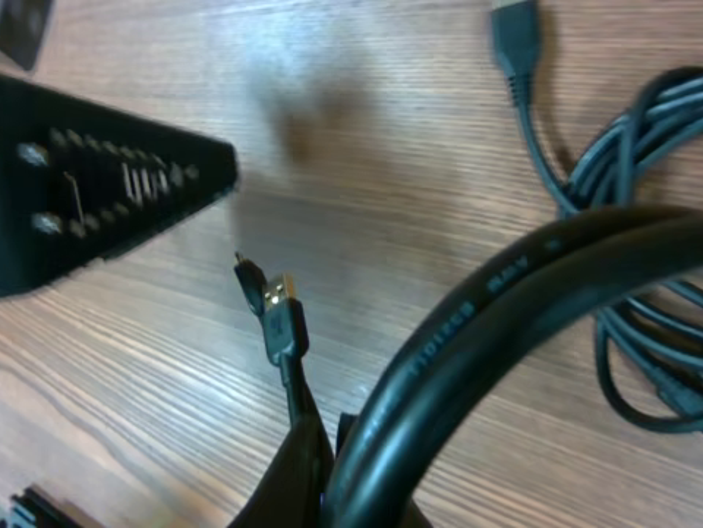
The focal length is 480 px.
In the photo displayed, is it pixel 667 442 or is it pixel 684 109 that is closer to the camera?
pixel 684 109

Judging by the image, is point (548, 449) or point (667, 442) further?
point (548, 449)

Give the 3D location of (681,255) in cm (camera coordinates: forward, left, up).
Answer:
(6.0, -4.1, 0.1)

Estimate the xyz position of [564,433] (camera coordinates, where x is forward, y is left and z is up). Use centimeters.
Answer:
(22.7, -10.0, -8.0)

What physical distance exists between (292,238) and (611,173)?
16.8 cm

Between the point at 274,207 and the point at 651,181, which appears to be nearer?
the point at 651,181

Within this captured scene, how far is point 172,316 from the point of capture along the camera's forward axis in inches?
13.50

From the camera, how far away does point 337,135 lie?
10.25 inches

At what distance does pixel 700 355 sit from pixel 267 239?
0.220 meters

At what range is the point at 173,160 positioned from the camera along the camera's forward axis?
160 millimetres

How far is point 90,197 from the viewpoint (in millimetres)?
149

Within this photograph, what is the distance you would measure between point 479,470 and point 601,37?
0.211 metres

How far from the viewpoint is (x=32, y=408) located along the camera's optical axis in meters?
0.460

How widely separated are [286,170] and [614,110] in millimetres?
168

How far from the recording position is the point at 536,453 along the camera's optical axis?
0.769 feet

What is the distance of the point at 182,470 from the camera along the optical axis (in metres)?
0.363

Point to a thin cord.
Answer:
(283, 321)

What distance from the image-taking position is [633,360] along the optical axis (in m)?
0.199
